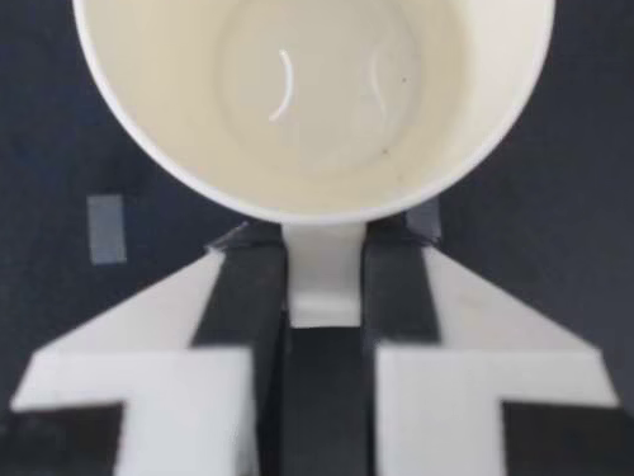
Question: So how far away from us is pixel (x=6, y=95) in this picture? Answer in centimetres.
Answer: 22.5 centimetres.

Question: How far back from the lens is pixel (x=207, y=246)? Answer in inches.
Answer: 9.0 inches.

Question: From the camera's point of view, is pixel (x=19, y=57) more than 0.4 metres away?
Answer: Nope.

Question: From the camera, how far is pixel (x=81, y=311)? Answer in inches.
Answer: 9.0 inches.

